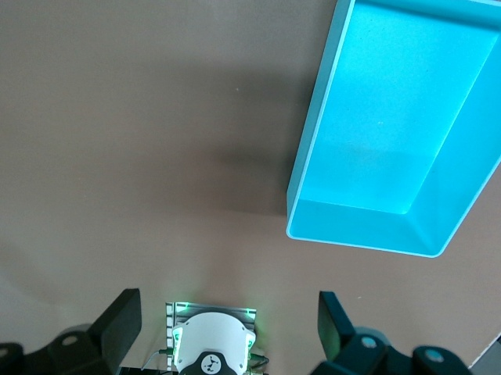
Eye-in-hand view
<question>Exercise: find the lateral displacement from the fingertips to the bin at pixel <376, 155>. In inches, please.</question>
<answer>right 8.4</answer>
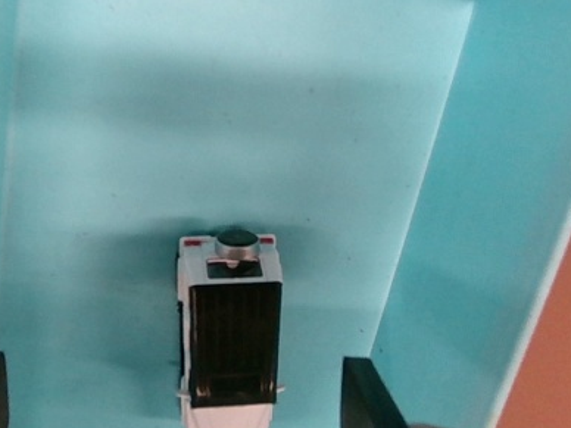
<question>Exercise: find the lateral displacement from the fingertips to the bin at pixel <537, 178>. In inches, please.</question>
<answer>right 5.5</answer>
